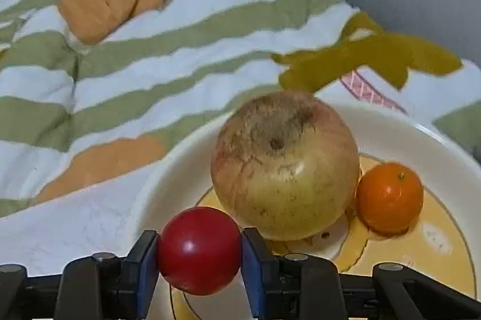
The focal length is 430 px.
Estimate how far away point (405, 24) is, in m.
0.792
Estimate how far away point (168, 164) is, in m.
0.220
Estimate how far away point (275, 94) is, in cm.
20.7
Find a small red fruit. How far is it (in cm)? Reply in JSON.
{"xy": [200, 250], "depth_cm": 13.7}
